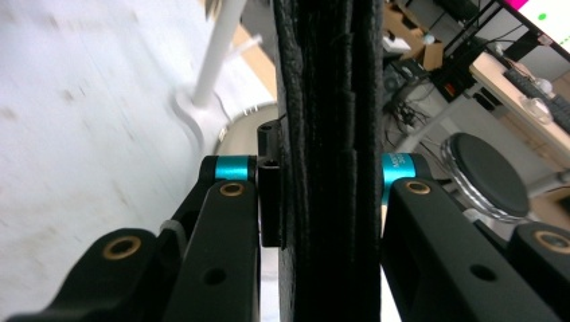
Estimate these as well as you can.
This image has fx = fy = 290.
Question: How long would a straight line from point (408, 141) to point (223, 34) be? Use inches. Just the number.
Answer: 62.1

Question: Of the two, point (194, 44) and point (467, 67), which is closest to the camera?
Answer: point (194, 44)

Question: I want to know how far point (194, 44) is from point (104, 146). Use inches. Just the number.
Answer: 8.7

Question: From this vantage point, how far off is point (223, 34)? Use inches. Just the number.
Answer: 11.0

Question: Give me the range from the camera to point (535, 158). Use inches. Just the number.
Answer: 55.6

Question: Along the viewing direction, how far away is point (408, 141)? Use inches. Just the number.
Answer: 65.4

